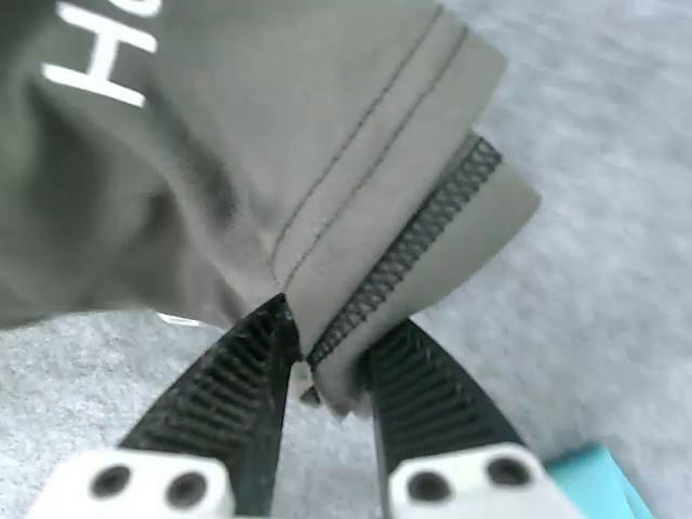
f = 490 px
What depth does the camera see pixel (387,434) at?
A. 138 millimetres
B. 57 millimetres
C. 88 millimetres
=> C
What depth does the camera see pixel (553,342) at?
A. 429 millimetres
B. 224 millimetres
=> B
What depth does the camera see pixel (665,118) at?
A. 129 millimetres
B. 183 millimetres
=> B
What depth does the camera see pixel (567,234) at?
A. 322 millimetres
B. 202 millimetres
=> B
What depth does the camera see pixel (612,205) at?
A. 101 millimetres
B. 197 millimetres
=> B
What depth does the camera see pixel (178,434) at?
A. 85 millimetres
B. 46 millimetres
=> A
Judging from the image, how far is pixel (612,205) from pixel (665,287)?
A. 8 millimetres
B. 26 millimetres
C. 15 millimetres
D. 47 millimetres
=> D
